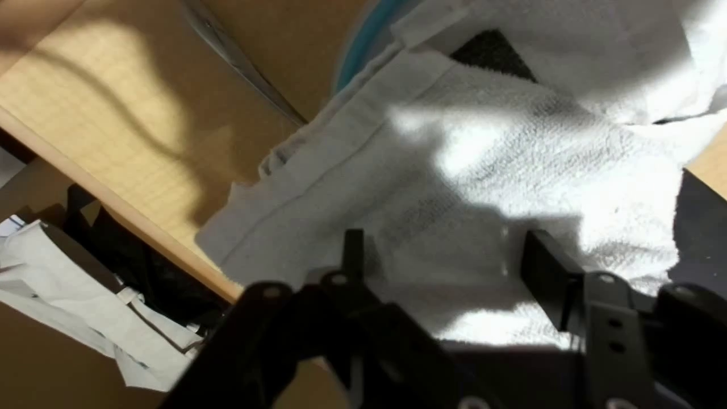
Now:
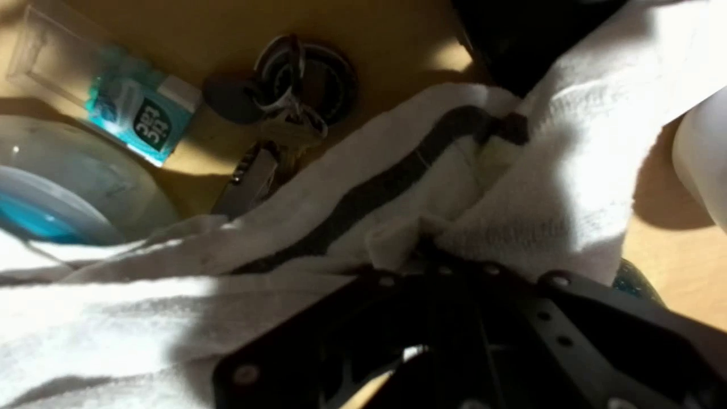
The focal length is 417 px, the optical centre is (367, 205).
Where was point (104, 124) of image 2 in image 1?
out of view
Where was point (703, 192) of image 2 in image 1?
out of view
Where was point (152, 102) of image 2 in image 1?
out of view
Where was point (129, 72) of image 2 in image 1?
out of view
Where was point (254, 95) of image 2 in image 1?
out of view
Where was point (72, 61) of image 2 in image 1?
out of view
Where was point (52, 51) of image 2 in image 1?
out of view
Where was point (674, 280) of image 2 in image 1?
out of view
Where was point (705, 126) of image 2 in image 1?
out of view
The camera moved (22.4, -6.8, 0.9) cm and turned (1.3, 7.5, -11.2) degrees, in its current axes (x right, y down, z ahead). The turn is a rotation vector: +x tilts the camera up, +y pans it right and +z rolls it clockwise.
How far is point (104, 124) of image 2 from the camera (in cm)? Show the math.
In image 1: out of view, so can't triangulate
Estimated depth ≈ 20.0 cm
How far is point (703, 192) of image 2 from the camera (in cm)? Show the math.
In image 1: out of view, so can't triangulate
Estimated depth ≈ 20.1 cm
